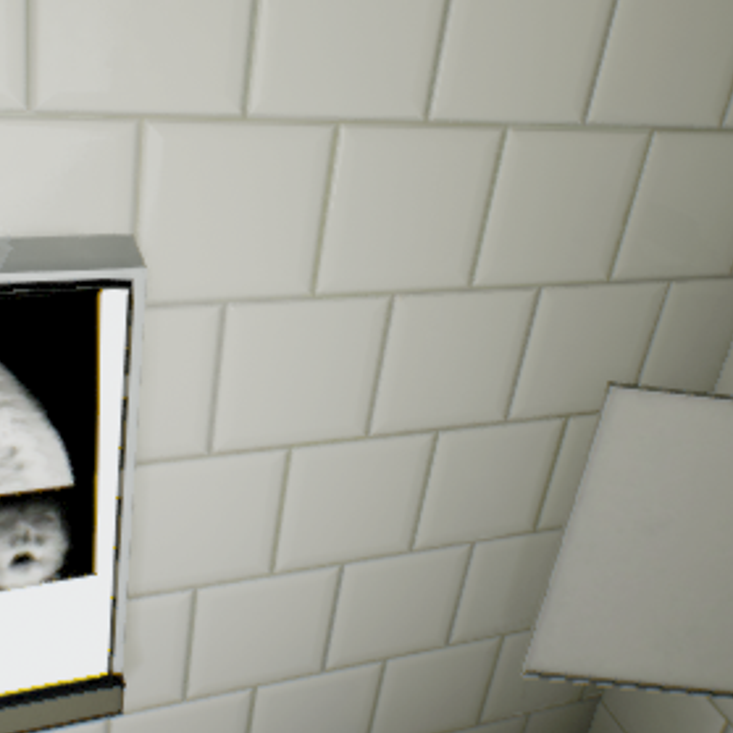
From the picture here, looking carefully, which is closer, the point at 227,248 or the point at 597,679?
the point at 227,248

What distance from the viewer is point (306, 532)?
1390 millimetres

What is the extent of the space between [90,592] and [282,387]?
1.22 ft

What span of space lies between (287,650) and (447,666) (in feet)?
1.19

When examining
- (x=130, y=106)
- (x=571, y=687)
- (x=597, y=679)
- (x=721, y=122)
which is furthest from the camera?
(x=571, y=687)

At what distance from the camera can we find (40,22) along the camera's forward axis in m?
0.82

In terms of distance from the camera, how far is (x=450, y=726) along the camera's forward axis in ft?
6.04

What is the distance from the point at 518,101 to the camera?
3.69 feet

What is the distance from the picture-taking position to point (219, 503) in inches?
50.5

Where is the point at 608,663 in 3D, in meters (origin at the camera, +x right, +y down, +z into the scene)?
(0.34, 0.42, 1.37)

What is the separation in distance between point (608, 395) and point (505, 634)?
793 millimetres

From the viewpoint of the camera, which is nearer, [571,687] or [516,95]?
[516,95]

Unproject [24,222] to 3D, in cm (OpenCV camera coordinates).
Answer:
(-40, -17, 93)

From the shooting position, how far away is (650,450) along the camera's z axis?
118cm

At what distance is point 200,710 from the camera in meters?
1.51

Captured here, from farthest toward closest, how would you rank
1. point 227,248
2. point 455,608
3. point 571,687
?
point 571,687
point 455,608
point 227,248

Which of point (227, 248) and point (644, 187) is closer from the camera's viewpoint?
point (227, 248)

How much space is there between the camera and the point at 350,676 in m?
1.63

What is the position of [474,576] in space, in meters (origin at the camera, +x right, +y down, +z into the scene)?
(0.18, 0.36, 1.62)

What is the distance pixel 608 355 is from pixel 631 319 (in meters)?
0.07

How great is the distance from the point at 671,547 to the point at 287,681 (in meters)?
0.70

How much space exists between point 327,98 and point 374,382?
1.48 feet

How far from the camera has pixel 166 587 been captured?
52.4 inches
